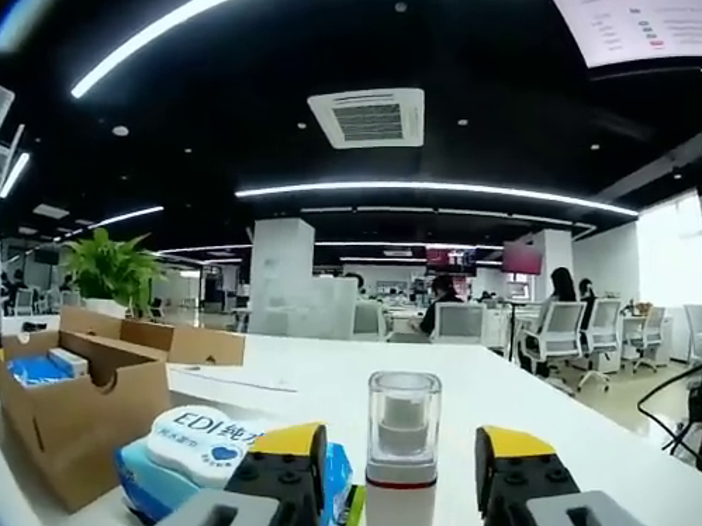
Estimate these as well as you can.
Query: I need to know if the table seen at (591, 445) is closer than 0.4 feet to the camera. (Y/N)
Result: N.
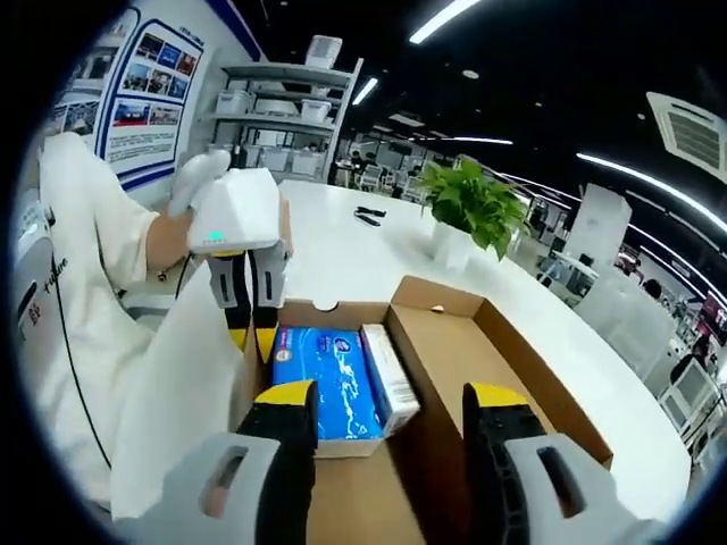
Query: I need to know if the narrow white carton seen at (389, 380) is closer than 1 foot to the camera. (Y/N)
Result: Y.
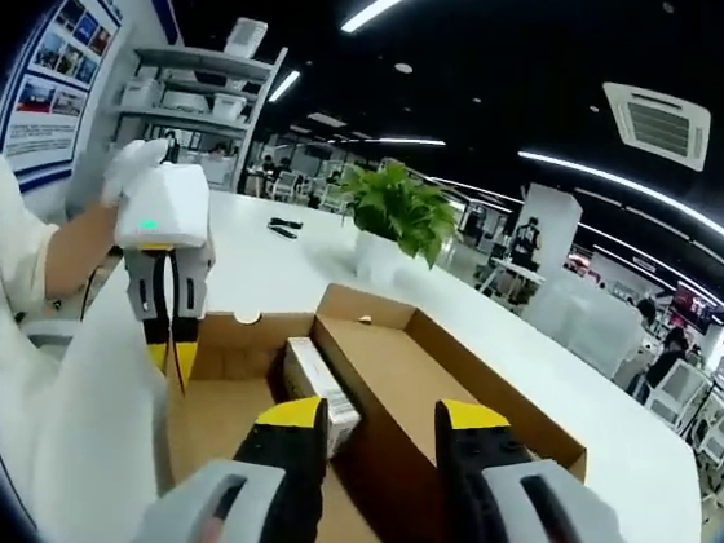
Query: I need to know if the white bench seen at (544, 391) is closer than 2.9 feet to the camera. (Y/N)
Result: Y.
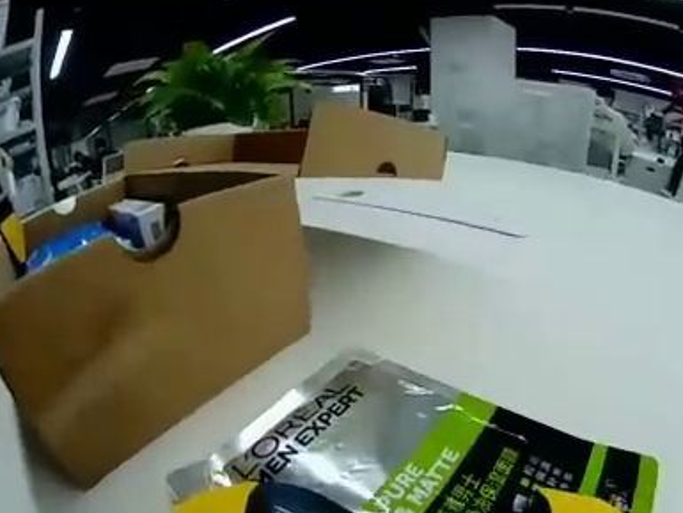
Query: I need to know if the foil pouch seen at (435, 487) is closer than 0.2 feet to the camera. (Y/N)
Result: N.
